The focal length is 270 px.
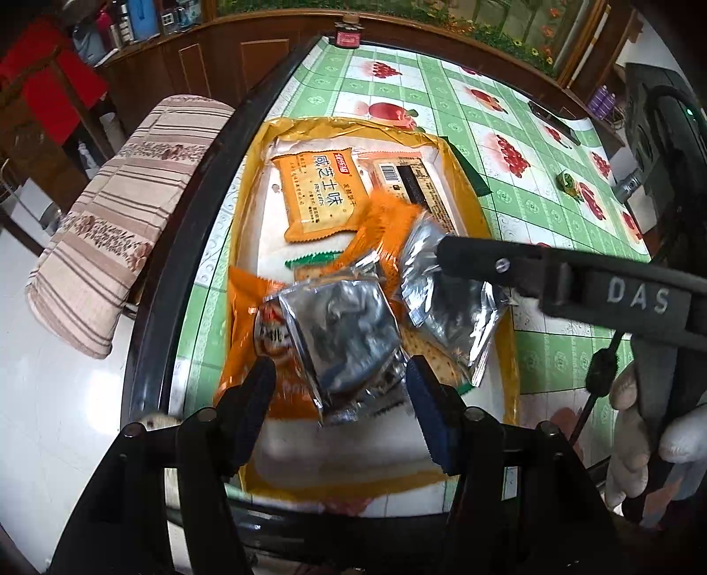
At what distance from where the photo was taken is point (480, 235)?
0.205m

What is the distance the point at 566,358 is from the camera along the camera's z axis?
0.203 meters

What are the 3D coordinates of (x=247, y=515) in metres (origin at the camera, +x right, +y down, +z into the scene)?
(-0.065, 0.158, 0.134)

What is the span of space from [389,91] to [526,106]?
410mm

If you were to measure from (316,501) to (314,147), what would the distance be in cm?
27.9

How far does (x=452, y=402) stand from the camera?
80mm

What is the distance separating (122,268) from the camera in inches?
15.40

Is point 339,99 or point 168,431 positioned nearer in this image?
point 168,431

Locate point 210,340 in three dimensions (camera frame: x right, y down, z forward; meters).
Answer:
(-0.094, 0.037, 0.181)

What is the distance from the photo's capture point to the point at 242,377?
13.2 cm

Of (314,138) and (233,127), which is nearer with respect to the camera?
(314,138)

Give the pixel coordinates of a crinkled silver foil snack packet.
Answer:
[342,335]

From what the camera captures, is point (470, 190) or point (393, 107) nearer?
point (470, 190)

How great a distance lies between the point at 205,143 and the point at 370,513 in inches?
29.01

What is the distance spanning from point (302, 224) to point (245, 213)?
0.047 metres

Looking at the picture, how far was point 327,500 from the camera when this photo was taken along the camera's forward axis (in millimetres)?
113

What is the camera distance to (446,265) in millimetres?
117

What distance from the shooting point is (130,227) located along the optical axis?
423mm
